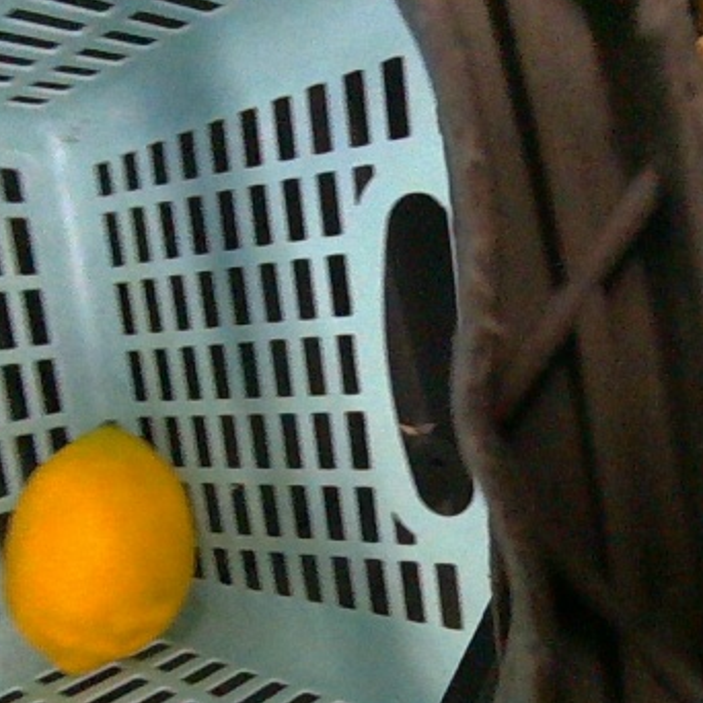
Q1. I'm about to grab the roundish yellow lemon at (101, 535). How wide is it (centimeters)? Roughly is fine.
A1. 8 centimeters, roughly.

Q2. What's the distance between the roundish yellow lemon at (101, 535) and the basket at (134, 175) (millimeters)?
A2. 131 millimeters or so.

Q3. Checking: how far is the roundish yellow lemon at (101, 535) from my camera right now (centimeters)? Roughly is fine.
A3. 30 centimeters or so.

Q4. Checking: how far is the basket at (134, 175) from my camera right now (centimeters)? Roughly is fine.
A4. 30 centimeters or so.

